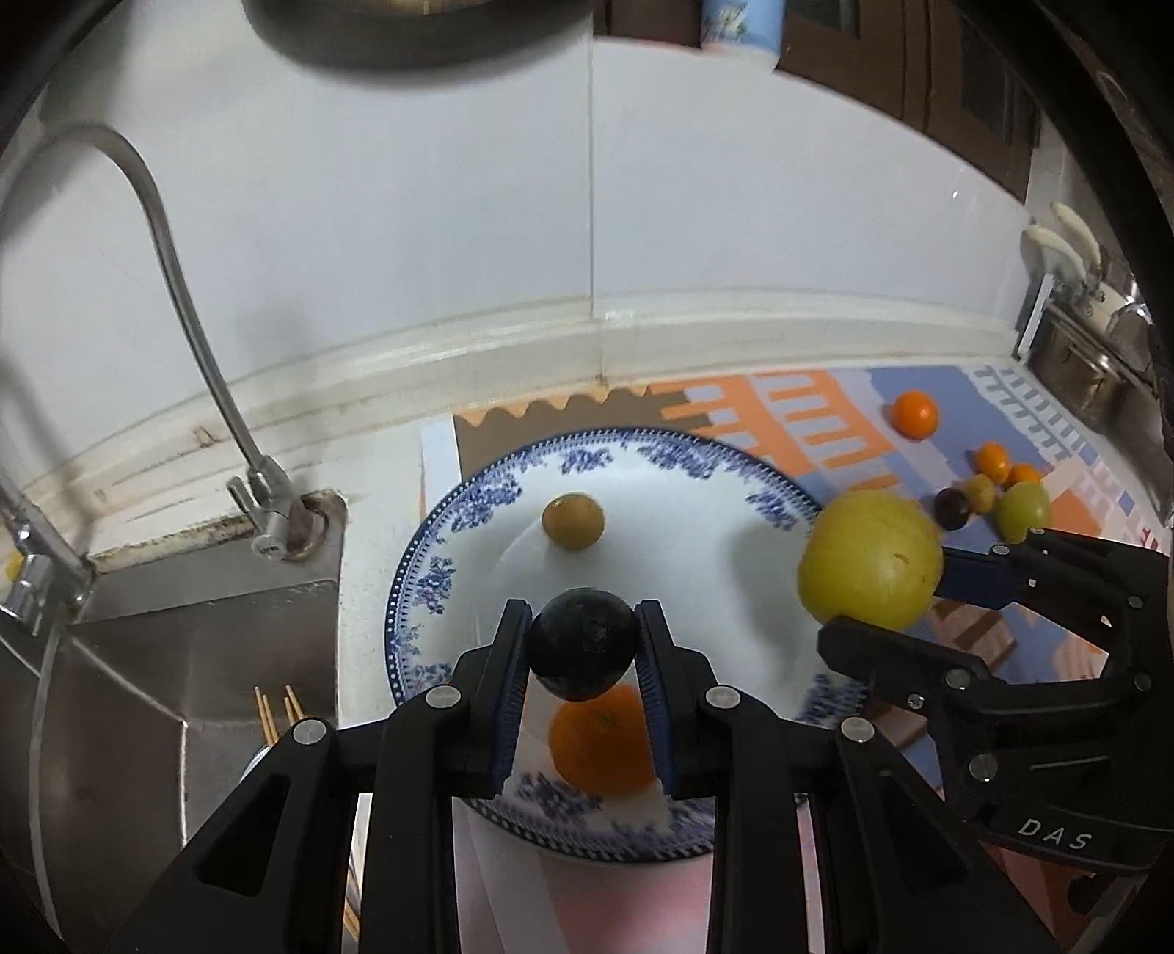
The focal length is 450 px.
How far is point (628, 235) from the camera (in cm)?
26.3
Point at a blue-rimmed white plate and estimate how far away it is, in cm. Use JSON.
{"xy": [706, 531], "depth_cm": 21.9}
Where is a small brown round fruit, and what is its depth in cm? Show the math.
Position in the image: (572, 518)
Edge pixels: (549, 537), (599, 504)
Apparent span = sqrt((599 - 549)**2 + (537 - 504)**2) = 60 px
Actual span ~ 2.7 cm
Depth = focal length * actual span / apparent span = 450 * 2.7 / 60 = 20.2 cm
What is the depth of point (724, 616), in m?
0.187
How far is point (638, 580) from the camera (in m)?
0.201
